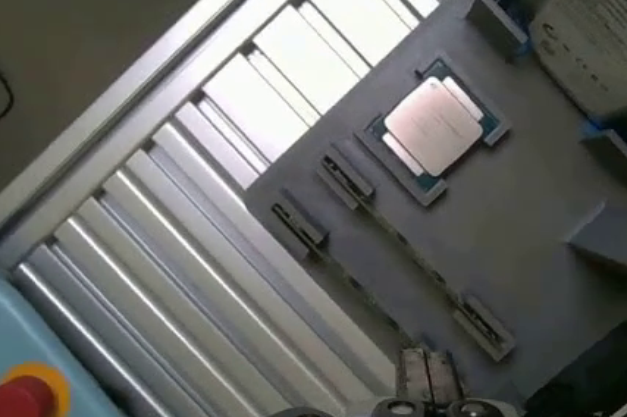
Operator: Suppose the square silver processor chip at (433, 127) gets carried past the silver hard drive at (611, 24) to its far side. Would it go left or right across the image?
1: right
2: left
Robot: 1
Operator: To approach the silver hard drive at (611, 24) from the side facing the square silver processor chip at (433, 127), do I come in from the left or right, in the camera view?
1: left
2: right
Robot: 1
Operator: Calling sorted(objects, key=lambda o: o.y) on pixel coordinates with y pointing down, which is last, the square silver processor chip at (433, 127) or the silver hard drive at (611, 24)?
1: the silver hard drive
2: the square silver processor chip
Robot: 2
